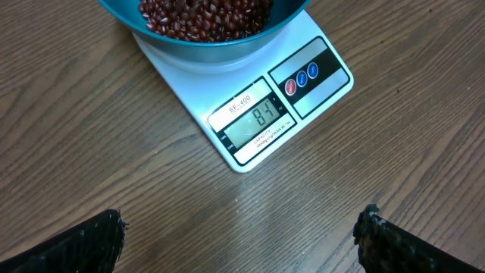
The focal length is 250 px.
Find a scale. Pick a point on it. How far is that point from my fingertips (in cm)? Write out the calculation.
Where the fingertips would meet: at (241, 224), depth ≈ 9.5 cm
Scale: at (253, 98), depth ≈ 22.6 cm
Forward = object depth - fingertip depth = 22.6 - 9.5 = 13.1 cm
Right of the fingertips ≈ 1.0 cm
Down from the fingertips ≈ -6.9 cm
Distance = sqrt(forward^2 + right^2 + down^2) = sqrt(13.1^2 + 1.0^2 + (-6.9)^2) = 14.8 cm
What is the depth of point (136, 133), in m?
0.23
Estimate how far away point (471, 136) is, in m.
0.27
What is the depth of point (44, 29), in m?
0.24
